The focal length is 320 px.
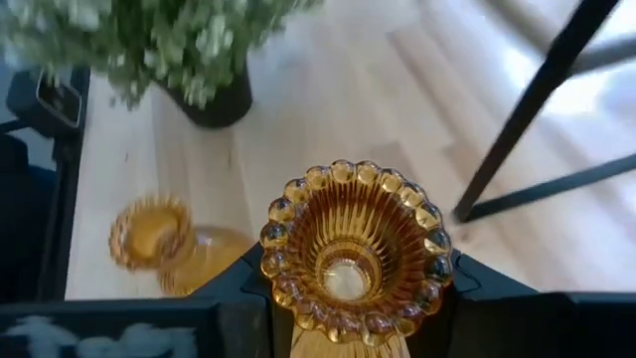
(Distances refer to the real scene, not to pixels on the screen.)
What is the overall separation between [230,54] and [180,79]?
29mm

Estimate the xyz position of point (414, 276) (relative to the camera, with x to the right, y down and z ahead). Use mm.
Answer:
(21, 21, 68)

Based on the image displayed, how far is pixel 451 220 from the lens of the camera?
0.768ft

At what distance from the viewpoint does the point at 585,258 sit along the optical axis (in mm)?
213

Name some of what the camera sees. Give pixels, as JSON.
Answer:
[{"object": "amber-orange glass candle stick holder", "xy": [348, 253]}]

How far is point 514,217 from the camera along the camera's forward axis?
0.759 feet

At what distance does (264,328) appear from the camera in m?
0.053

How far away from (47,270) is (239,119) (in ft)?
0.620

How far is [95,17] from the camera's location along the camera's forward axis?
0.136 m

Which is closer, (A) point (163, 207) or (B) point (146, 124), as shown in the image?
(A) point (163, 207)

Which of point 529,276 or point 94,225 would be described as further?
point 94,225

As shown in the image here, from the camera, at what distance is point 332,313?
6.2 centimetres

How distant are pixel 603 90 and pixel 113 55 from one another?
1.227 ft

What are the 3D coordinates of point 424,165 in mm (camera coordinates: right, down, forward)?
(86, -10, 258)

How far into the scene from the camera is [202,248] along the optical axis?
185 mm

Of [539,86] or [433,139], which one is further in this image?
[433,139]

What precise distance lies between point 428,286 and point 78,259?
27.4 cm

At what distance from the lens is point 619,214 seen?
22.6 cm
